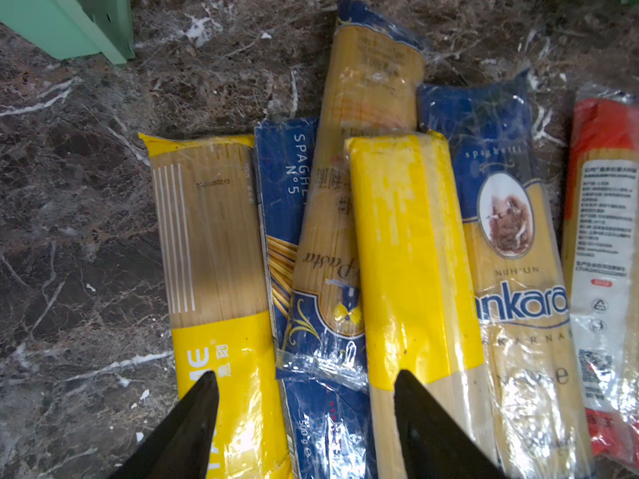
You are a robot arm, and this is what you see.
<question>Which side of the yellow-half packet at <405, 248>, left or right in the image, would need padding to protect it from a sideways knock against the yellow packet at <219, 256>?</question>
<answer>left</answer>
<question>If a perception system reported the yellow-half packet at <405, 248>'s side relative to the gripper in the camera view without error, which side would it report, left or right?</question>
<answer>right</answer>
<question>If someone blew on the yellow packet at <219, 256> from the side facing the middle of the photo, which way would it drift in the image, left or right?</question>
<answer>left</answer>
